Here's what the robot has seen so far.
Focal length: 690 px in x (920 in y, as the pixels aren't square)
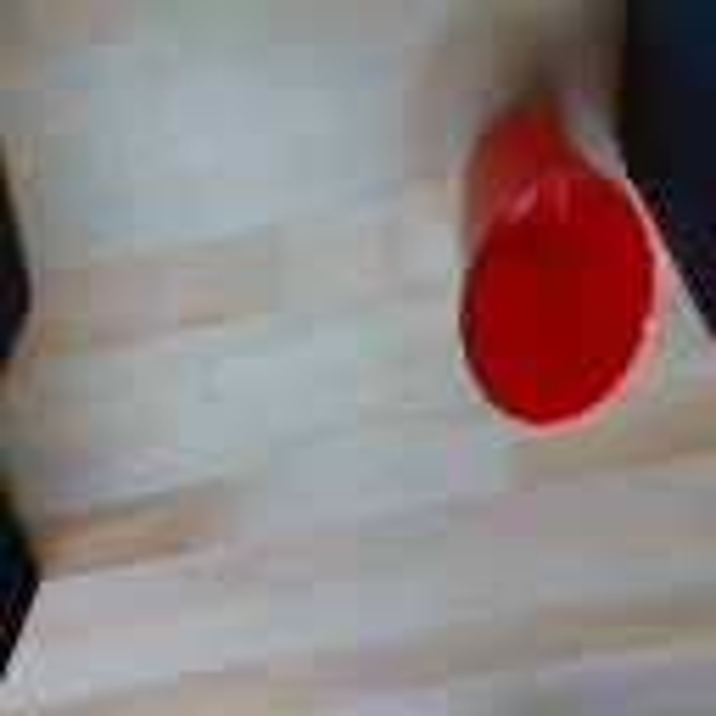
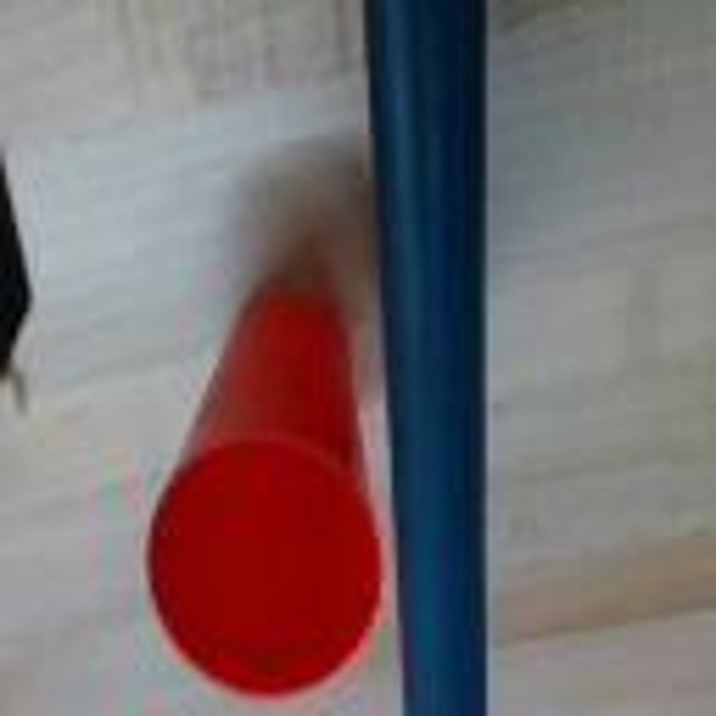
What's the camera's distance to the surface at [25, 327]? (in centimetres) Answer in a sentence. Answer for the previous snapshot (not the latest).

Measured from the camera, the surface at [25, 327] is 35.5 centimeters away.

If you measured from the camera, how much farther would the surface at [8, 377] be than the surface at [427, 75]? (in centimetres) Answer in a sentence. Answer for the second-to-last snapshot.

Subtracting the depth of the surface at [427, 75] from that of the surface at [8, 377] gives 5.6 centimeters.

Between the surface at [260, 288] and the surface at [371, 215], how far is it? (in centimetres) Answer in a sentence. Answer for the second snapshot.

The 3D distance between the surface at [371, 215] and the surface at [260, 288] comes to 4.9 centimeters.

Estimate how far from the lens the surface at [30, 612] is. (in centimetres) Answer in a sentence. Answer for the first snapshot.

The surface at [30, 612] has a depth from the camera of 43.2 centimeters.

